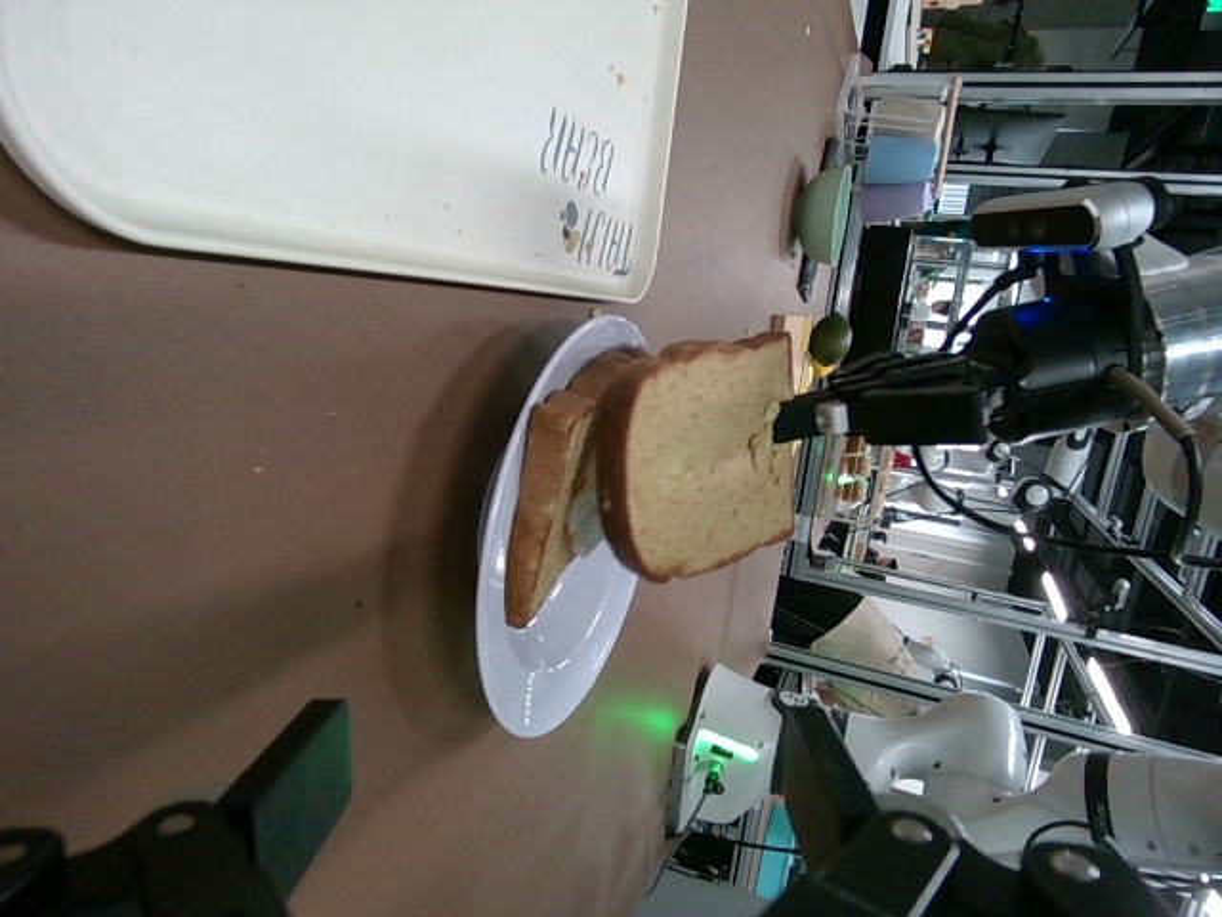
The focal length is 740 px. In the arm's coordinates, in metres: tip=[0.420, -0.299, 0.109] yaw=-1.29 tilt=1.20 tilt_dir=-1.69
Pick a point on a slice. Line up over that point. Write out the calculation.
Slice: at (694, 472)
Going straight down, the gripper lands at: (192, 624)
Gap right in the picture ≈ 0.199 m
Gap up in the picture ≈ -0.031 m (measured in the arm's xy plane; from this camera angle, the point appears above the landing spot)
Picture right, in the arm's axes = (cos(yaw), sin(yaw)) = (cos(-1.29), sin(-1.29)) = (0.277, -0.961)
Picture up, in the arm's axes = (-sin(yaw), cos(yaw)) = (0.961, 0.277)
Move = gap right × picture right + gap up × picture up = 0.199 × (0.277, -0.961) + (-0.031) × (0.961, 0.277) = (0.025, -0.200) m
Goal = tip + move = (0.420, -0.299) + (0.025, -0.200) = (0.445, -0.499) m
Length of the move = √(0.025² + (-0.200)²) = 0.202 m
Lined up before moving (within 0.02 m)? 0.202 ≥ 0.02, so no
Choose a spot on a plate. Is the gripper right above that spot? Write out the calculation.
Plate: at (541, 667)
Going straight down, the gripper lands at: (192, 624)
Gap right in the picture ≈ 0.153 m
Gap up in the picture ≈ -0.134 m
Picture right, in the arm's axes = (cos(yaw), sin(yaw)) = (cos(-1.29), sin(-1.29)) = (0.277, -0.961)
Picture up, in the arm's axes = (-sin(yaw), cos(yaw)) = (0.961, 0.277)
Move = gap right × picture right + gap up × picture up = 0.153 × (0.277, -0.961) + (-0.134) × (0.961, 0.277) = (-0.086, -0.184) m
Goal = tip + move = (0.420, -0.299) + (-0.086, -0.184) = (0.334, -0.483) m
Length of the move = √((-0.086)² + (-0.184)²) = 0.203 m
Lined up (within 0.02 m)? 0.203 ≥ 0.02, so no
